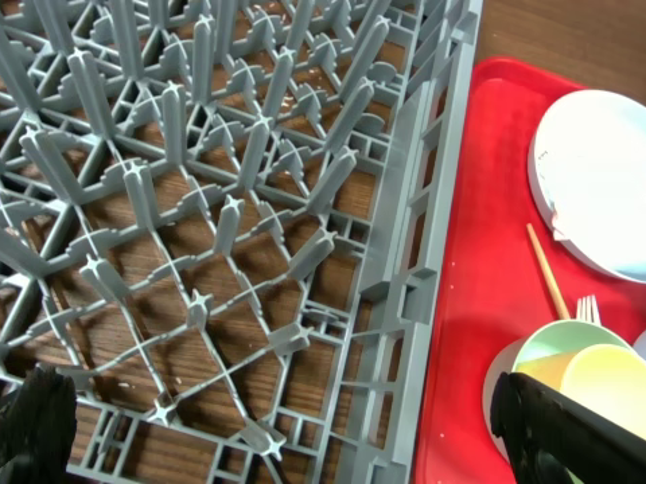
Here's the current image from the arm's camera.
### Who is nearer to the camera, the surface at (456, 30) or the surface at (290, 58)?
The surface at (290, 58).

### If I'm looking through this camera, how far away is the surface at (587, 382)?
0.257m.

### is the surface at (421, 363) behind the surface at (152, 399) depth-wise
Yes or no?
No.

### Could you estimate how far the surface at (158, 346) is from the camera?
0.274m.

